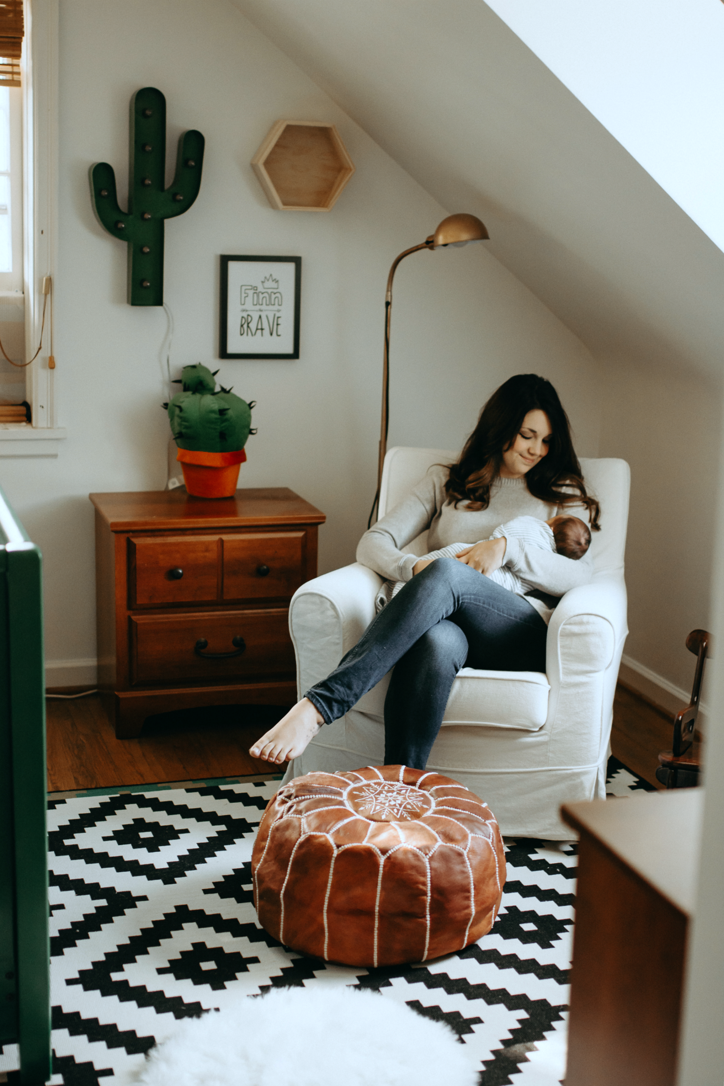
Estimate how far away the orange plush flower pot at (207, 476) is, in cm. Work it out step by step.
Endpoints: (177, 459), (246, 459)
Real size ≈ 20.3 cm
Size in pixels = 246 - 177 = 69 px
Focal length ≈ 1010 px
Distance from the camera = focal length · real size / size in pixels = 1010 · 20.3 / 69 = 297.1 cm
